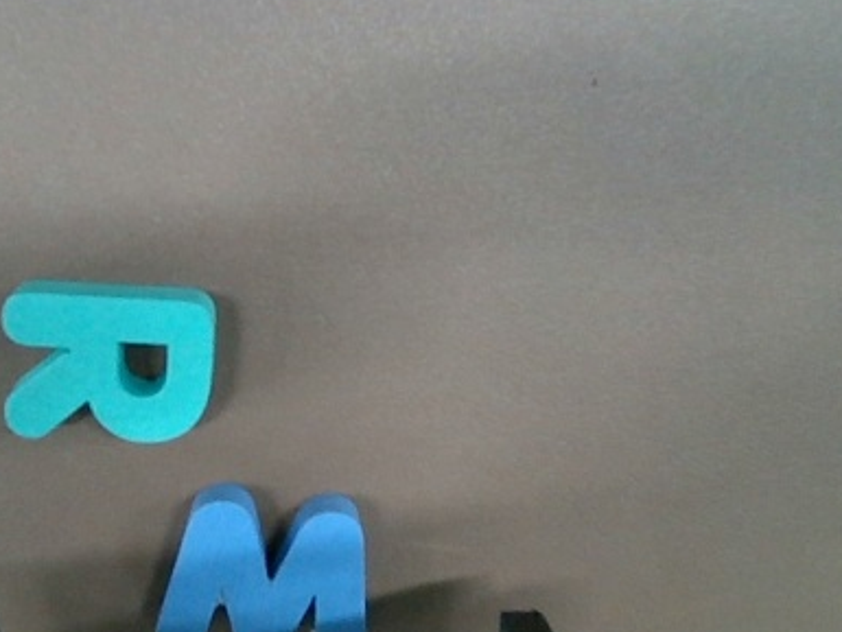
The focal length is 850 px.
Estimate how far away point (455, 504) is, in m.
0.156
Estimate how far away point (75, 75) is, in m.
0.133
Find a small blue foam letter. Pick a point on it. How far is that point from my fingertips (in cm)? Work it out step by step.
Where the fingertips would meet: pixel (253, 626), depth: about 16.4 cm
Small blue foam letter: pixel (320, 567), depth: about 15.0 cm
Ahead = object depth - fingertip depth = 15.0 - 16.4 = -1.4 cm
Right of the fingertips: about 1.3 cm
Down from the fingertips: about -1.6 cm
Total distance = sqrt(ahead^2 + right^2 + down^2) = sqrt((-1.4)^2 + 1.3^2 + (-1.6)^2) = 2.5 cm
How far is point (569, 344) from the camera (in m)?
0.148
